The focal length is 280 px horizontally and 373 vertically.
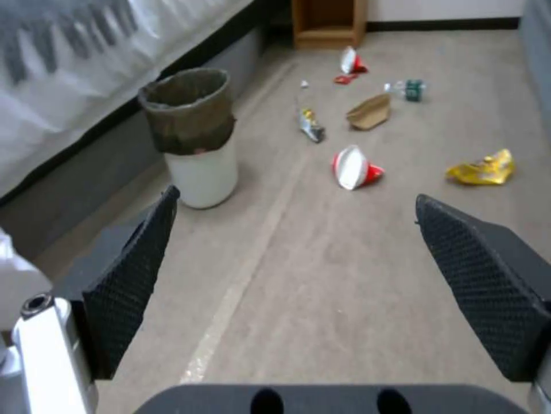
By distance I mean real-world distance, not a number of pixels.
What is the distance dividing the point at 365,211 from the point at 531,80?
0.958 metres

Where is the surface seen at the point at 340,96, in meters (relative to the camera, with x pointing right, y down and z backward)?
(0.293, -0.376, -1.257)

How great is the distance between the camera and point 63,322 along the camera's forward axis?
0.065 meters

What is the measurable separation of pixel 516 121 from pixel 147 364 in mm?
1252

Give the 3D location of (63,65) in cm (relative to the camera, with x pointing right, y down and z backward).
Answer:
(-52.6, -26.6, -68.4)

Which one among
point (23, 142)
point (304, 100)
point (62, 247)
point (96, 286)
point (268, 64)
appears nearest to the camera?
point (96, 286)

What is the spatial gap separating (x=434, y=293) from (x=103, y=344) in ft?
2.103

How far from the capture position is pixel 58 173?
78.5 cm

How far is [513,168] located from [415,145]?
27.0 centimetres

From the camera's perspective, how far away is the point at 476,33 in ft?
5.111

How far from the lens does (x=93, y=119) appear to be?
0.787 m

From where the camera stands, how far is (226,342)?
57.4 cm

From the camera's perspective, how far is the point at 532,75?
1.104 metres

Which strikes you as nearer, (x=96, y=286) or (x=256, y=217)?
(x=96, y=286)

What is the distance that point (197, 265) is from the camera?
719mm

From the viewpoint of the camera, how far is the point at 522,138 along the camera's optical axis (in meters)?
0.885

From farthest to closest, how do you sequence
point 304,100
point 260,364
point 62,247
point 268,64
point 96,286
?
point 268,64, point 304,100, point 62,247, point 260,364, point 96,286

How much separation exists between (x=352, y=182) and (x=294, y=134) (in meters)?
0.351

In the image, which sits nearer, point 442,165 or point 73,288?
point 73,288

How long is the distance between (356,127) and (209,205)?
23.70 inches

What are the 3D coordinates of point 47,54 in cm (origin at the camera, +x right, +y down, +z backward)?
(-54.2, -27.2, -65.3)

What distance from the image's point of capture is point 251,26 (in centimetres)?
144.5

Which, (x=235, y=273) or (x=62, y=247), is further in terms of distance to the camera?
(x=62, y=247)
